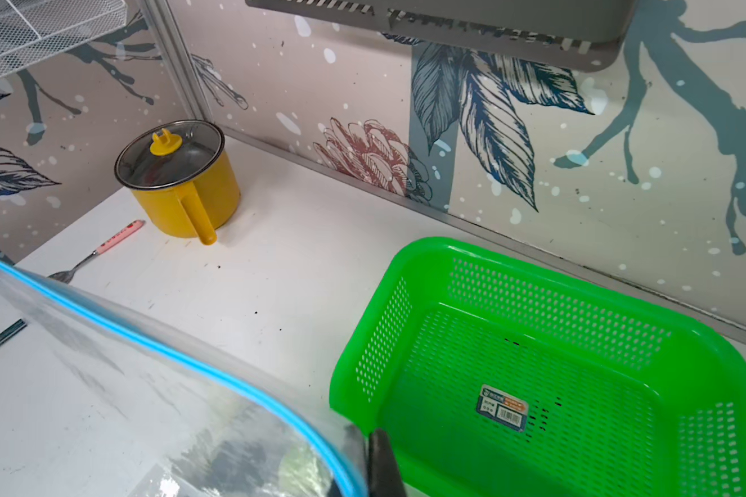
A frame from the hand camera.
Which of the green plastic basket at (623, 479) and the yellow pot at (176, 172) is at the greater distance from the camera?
yellow pot
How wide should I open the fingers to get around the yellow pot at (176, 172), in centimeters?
15.4
